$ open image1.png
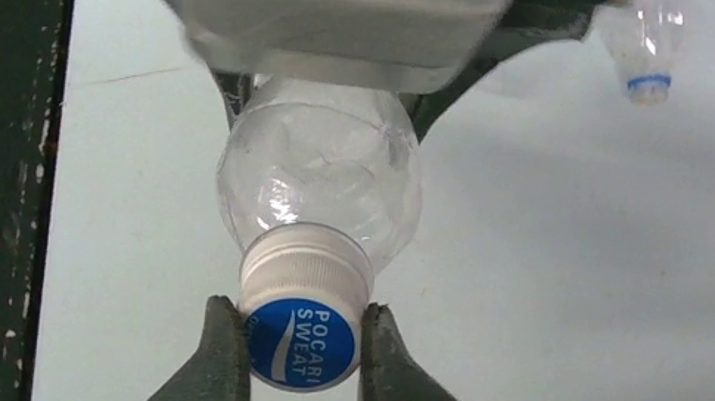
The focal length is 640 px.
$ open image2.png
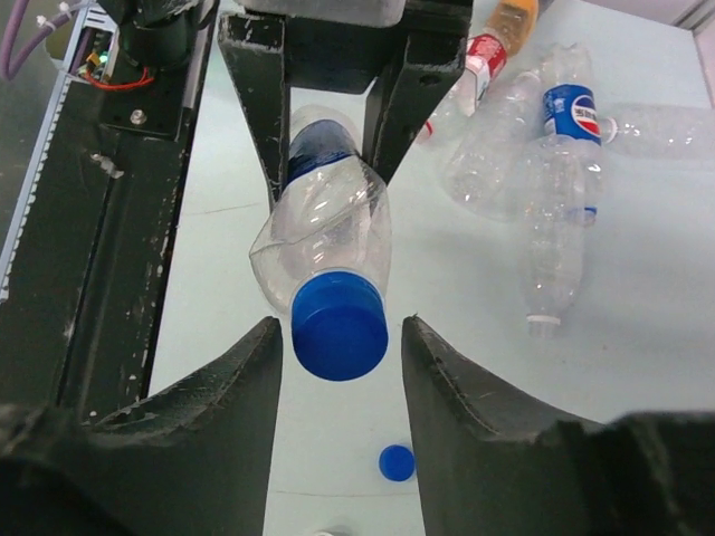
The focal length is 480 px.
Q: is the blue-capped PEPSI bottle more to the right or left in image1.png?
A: right
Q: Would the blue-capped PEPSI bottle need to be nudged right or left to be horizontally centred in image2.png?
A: left
